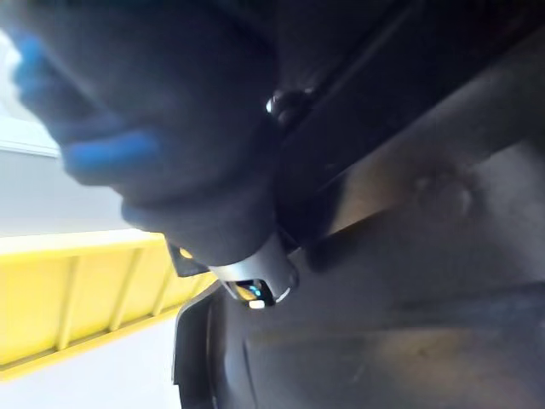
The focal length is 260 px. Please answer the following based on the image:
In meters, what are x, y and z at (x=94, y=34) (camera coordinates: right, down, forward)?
(-0.035, -0.037, 0.053)

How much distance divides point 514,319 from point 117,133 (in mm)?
146

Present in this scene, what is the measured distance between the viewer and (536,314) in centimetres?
7.9

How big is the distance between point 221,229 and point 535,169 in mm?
111

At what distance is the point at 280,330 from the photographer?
0.176 meters

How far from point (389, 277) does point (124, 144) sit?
0.129 meters

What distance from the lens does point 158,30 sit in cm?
6.8

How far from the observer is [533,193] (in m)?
0.090

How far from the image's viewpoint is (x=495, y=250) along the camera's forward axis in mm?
109

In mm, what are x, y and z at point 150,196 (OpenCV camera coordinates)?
(-39, -6, 87)

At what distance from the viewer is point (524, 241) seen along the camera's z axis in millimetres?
84

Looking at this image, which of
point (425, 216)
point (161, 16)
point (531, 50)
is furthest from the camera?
point (425, 216)

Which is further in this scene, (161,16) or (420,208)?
(420,208)

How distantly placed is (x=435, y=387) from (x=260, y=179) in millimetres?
138

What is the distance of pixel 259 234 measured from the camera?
0.102 metres

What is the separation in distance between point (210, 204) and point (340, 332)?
0.377 ft

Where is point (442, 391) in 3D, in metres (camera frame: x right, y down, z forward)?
(0.088, 0.088, 0.126)

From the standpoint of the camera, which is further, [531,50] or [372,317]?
[372,317]

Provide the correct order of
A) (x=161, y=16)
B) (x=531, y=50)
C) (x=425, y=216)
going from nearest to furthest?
(x=161, y=16) < (x=531, y=50) < (x=425, y=216)

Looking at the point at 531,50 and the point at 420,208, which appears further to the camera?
the point at 420,208

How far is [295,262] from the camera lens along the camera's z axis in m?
0.180

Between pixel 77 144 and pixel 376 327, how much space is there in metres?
0.163

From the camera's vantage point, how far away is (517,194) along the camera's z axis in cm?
11.6
